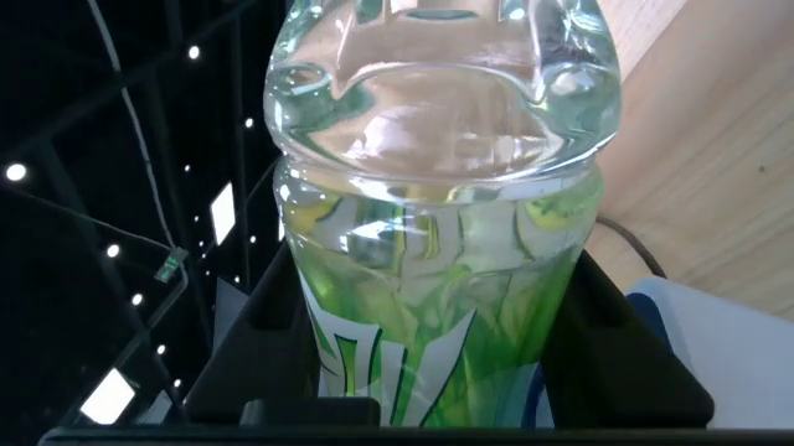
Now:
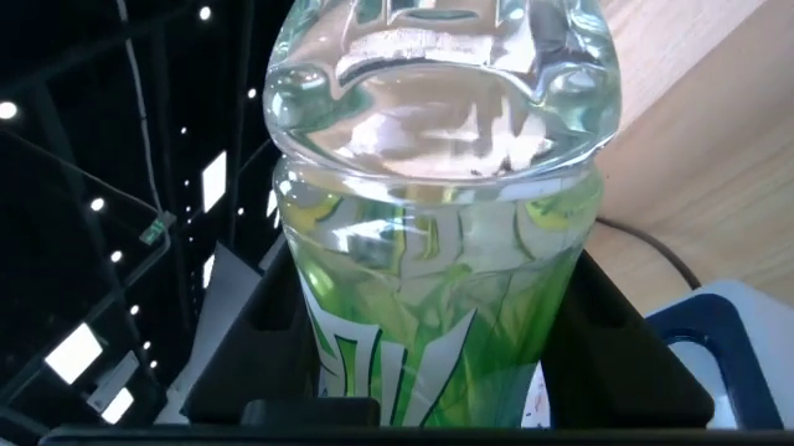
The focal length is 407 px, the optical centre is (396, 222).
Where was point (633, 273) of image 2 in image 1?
[608, 265]
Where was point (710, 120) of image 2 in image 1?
[666, 102]
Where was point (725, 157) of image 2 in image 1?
[681, 139]
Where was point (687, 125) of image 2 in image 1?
[647, 109]
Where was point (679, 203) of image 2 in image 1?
[644, 190]
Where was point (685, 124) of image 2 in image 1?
[645, 108]
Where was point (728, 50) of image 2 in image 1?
[676, 29]
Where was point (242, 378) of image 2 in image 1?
on the gripper
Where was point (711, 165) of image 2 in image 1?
[669, 147]
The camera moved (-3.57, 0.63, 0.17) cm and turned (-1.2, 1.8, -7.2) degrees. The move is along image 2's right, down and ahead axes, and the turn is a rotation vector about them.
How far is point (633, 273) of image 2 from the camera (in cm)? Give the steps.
Match in image 1: (608, 265)
Lens distortion: small
Corrected for the turn = (608, 265) rotated by (1.2, -1.8, 7.2) degrees = (585, 281)
Parallax in x = 585 - 633 = -48 px
Pixels from centre = 585 - 396 = 189 px
Depth = (focal length * move right - pixels from centre * move ahead) / parallax = (407 * (-3.57) - 189 * 0.17) / (-48) = (-1452.99 - 32.13) / (-48) = -1485.12 / (-48) = 30.9 cm
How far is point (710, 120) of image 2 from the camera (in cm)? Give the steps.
Match in image 1: (666, 102)
Lens distortion: small
Corrected for the turn = (666, 102) rotated by (1.2, -1.8, 7.2) degrees = (663, 129)
Parallax in x = 663 - 710 = -47 px
Pixels from centre = 663 - 396 = 267 px
Depth = (focal length * move right - pixels from centre * move ahead) / parallax = (407 * (-3.57) - 267 * 0.17) / (-47) = (-1452.99 - 45.39) / (-47) = -1498.38 / (-47) = 31.9 cm
